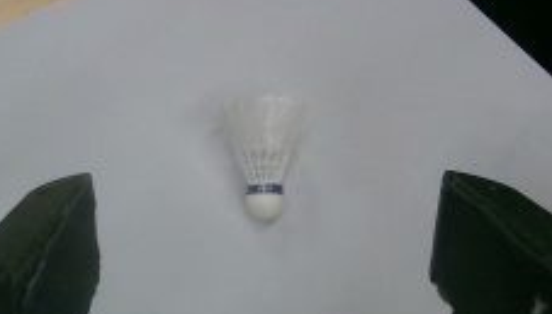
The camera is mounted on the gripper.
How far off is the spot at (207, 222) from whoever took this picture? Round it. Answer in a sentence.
From the viewpoint of this photo, the spot at (207, 222) is 36 centimeters away.
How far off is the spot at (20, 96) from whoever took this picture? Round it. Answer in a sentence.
From the viewpoint of this photo, the spot at (20, 96) is 35 centimeters away.
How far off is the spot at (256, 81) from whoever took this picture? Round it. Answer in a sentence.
From the viewpoint of this photo, the spot at (256, 81) is 43 centimeters away.
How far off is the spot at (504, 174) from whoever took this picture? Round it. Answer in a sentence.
From the viewpoint of this photo, the spot at (504, 174) is 48 centimeters away.
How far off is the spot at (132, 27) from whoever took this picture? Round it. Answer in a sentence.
From the viewpoint of this photo, the spot at (132, 27) is 41 centimeters away.
